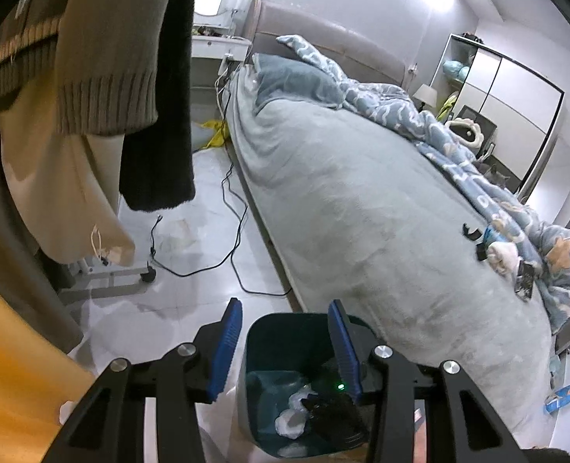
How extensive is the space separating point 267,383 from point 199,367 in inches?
20.22

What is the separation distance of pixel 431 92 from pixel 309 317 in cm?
271.2

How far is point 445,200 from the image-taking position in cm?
49.5

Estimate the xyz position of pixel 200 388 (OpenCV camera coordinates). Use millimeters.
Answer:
(-26, 47, 58)

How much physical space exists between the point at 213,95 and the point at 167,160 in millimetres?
1372

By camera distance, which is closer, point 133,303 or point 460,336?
point 460,336

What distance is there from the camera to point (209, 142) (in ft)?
4.247

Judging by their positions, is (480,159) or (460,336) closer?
(460,336)

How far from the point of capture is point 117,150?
0.846ft

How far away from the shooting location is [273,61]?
1.003 metres

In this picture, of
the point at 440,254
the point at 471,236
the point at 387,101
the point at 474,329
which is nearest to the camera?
the point at 474,329

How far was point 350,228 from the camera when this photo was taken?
1.431 ft

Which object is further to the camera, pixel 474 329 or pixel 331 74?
pixel 331 74

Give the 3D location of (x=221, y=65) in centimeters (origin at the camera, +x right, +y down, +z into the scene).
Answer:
(-37.1, -99.0, 114.2)

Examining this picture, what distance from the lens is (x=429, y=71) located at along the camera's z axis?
188.7 cm

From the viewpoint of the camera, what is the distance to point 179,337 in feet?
1.713

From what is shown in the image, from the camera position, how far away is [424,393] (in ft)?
0.190

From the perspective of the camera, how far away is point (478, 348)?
0.213 metres

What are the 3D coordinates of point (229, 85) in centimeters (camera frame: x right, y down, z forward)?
(-32.4, -85.6, 119.5)

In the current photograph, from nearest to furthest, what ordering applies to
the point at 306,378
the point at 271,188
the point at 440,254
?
1. the point at 440,254
2. the point at 306,378
3. the point at 271,188

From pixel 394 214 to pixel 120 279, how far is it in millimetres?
722

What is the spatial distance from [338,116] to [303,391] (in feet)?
2.918

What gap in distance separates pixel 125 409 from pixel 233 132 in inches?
46.46
